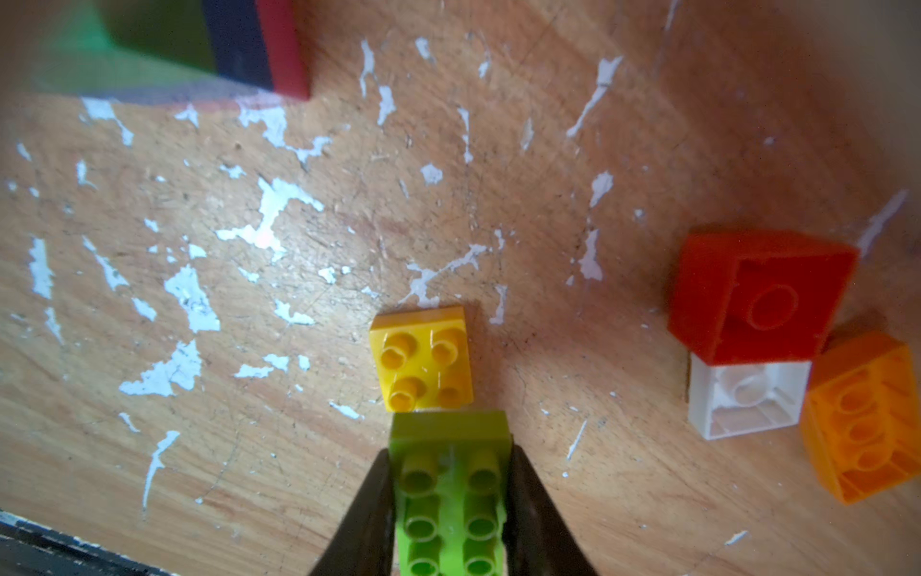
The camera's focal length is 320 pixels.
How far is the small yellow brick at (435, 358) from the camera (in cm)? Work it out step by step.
Real size ≈ 3.0 cm
Edge pixels: (376, 366), (469, 355)
Size in the image = √((469 − 376)² + (366 − 355)²) = 94 px
Depth = focal length × real size ÷ size in the image = 320 × 3.0 ÷ 94 = 10.2 cm
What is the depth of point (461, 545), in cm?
9.2
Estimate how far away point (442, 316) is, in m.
0.106
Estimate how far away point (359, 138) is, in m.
0.093
